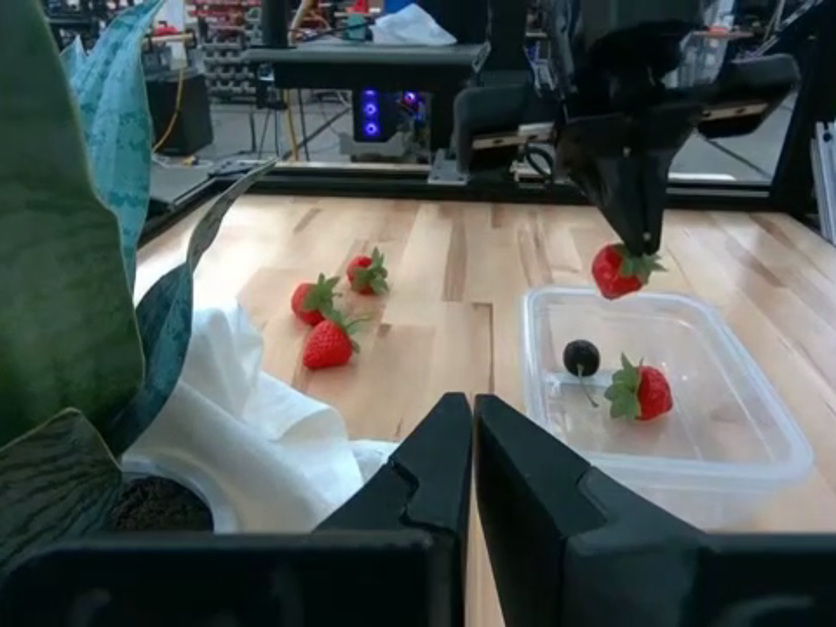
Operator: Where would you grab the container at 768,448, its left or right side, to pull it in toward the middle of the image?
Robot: left
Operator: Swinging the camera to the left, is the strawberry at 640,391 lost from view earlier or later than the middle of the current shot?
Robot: earlier
